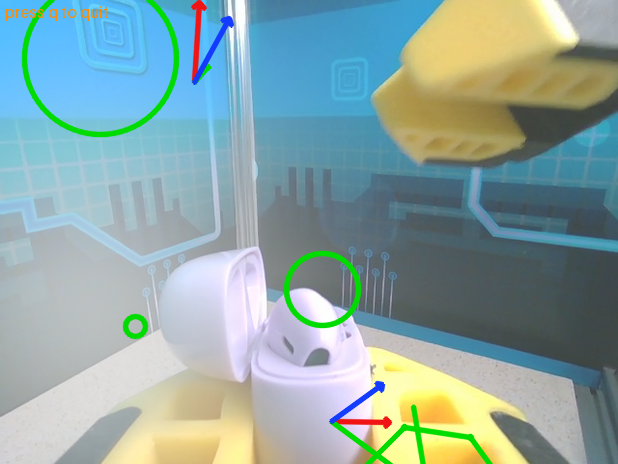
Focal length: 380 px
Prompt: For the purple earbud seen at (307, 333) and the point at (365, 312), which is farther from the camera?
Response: point at (365, 312)

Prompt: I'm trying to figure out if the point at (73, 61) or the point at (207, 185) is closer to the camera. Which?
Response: point at (73, 61)

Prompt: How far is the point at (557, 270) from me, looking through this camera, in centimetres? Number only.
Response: 61.8

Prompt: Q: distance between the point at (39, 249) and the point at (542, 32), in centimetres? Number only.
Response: 64.5

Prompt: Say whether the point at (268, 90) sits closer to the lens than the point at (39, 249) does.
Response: no

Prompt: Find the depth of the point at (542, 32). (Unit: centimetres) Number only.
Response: 9.2

